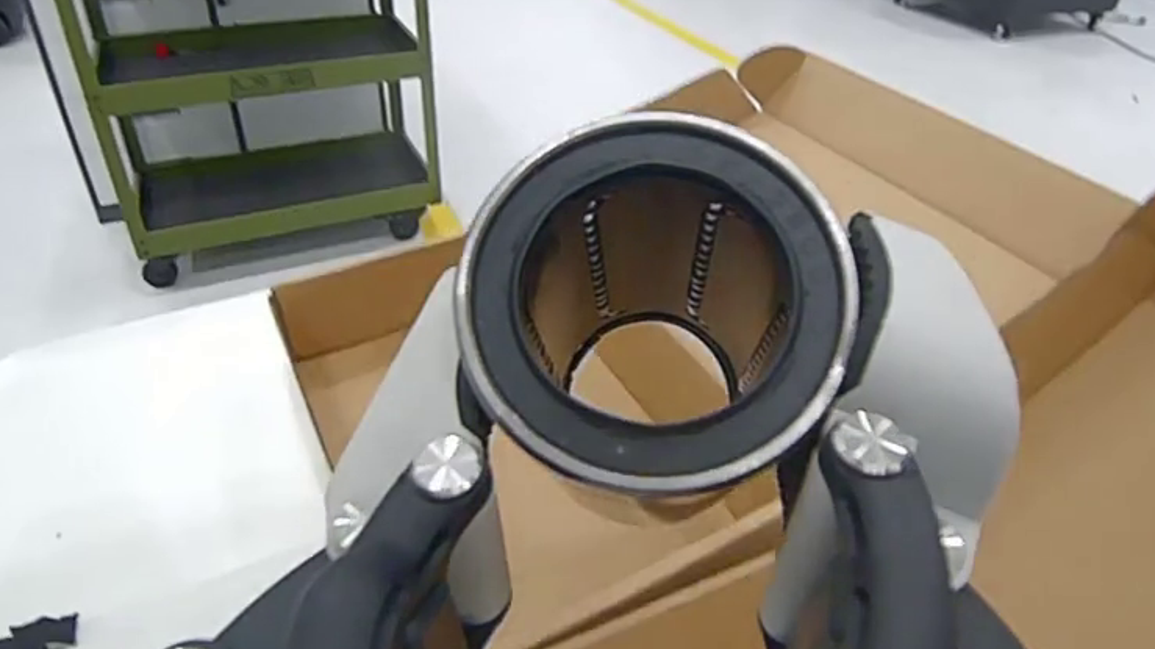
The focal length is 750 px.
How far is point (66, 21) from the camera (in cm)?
126.9
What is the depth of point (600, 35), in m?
2.80
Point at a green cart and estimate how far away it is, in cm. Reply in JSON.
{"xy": [236, 188], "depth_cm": 162.7}
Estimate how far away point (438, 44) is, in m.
2.65
